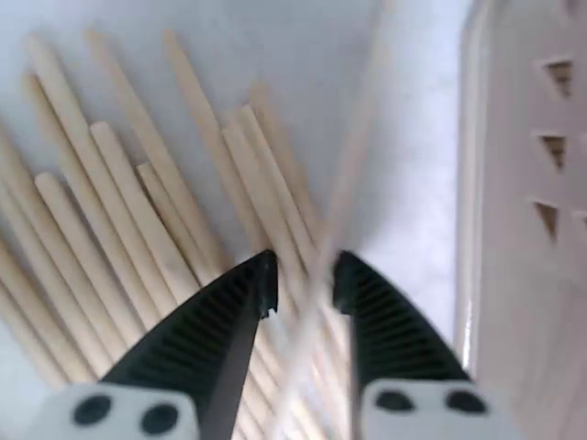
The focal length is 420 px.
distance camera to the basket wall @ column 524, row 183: 14.4 cm
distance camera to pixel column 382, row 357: 9.0 cm
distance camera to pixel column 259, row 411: 15.0 cm
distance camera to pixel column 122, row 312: 13.9 cm
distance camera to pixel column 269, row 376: 14.7 cm
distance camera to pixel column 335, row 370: 14.9 cm
